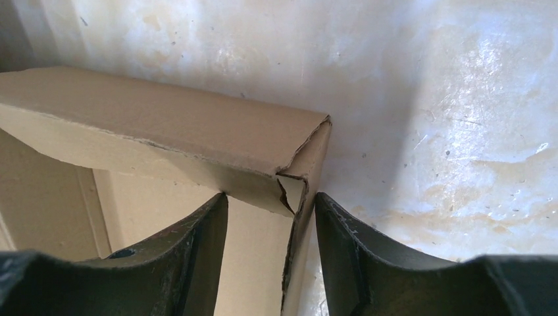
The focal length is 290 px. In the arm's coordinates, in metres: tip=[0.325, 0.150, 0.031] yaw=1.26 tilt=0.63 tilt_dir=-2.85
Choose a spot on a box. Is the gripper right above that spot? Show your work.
Box: pixel (124, 148)
Where the gripper would land: (282, 186)
Offset right in the picture ~ -0.050 m
Offset up in the picture ~ 0.033 m
Picture right, in the arm's axes = (cos(yaw), sin(yaw)) = (cos(1.26), sin(1.26)) = (0.306, 0.952)
Picture up, in the arm's axes = (-sin(yaw), cos(yaw)) = (-0.952, 0.306)
Move = offset right * picture right + offset up * picture up = -0.050 * (0.306, 0.952) + 0.033 * (-0.952, 0.306) = (-0.047, -0.038) m
Target = tip + move = (0.325, 0.150) + (-0.047, -0.038) = (0.278, 0.112) m
Distance to move = sqrt((-0.047)**2 + (-0.038)**2) = 0.060 m
Lined up (within 0.02 m)? 0.060 >= 0.02, so no
